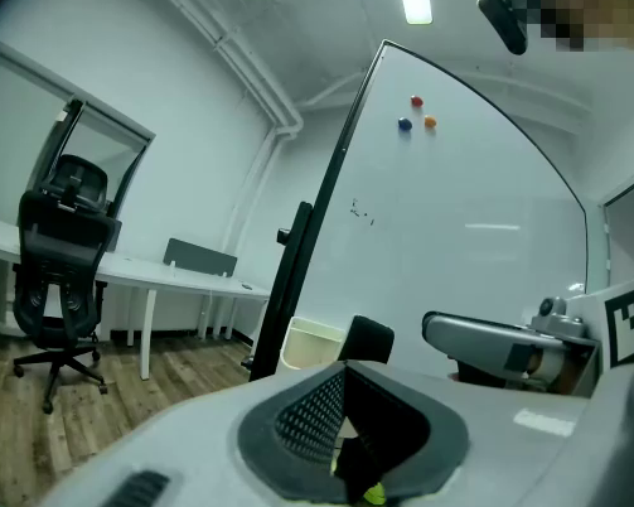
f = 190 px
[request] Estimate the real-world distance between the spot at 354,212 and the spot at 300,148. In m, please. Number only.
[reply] 2.47
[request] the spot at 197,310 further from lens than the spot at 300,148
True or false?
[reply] False
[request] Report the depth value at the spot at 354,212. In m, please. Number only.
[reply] 0.30
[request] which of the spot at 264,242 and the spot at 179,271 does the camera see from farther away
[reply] spot at 264,242
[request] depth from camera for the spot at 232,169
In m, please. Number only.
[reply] 2.04
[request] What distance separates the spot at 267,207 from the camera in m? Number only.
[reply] 2.34
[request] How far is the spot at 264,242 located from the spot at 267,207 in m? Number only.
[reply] 0.45
